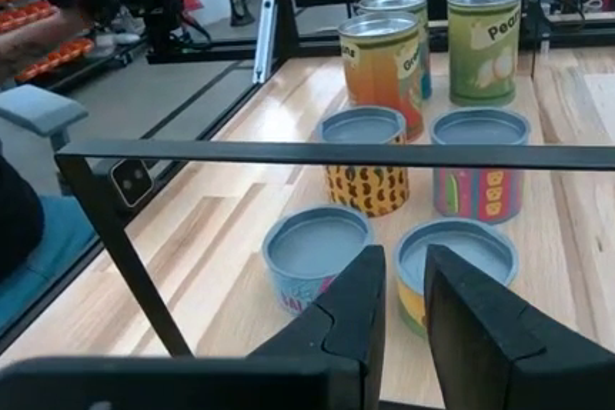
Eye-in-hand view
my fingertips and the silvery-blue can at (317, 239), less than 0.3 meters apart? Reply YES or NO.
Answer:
YES
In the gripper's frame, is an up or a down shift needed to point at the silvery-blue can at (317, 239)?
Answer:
down
